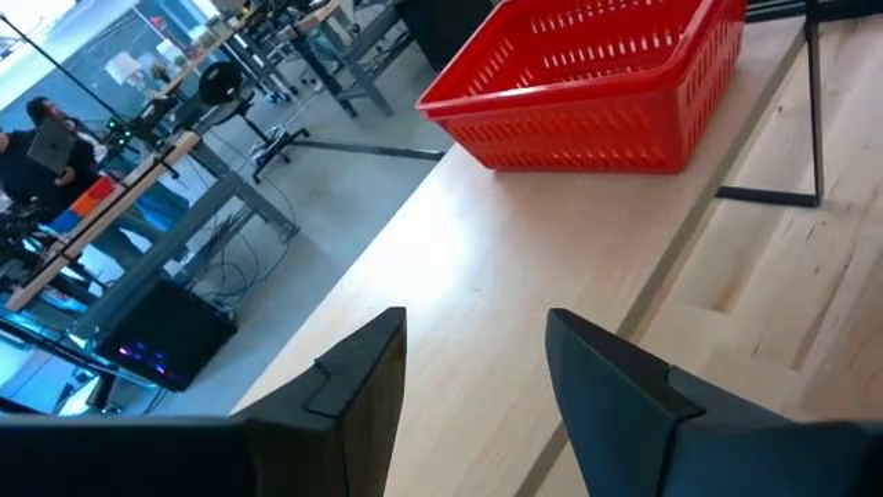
The range from the camera to the red basket at (x=581, y=87) is 194 millimetres.
To line up on the red basket at (x=581, y=87), the camera view shows the gripper should go up.
For alignment with the red basket at (x=581, y=87), the direction of travel is right.
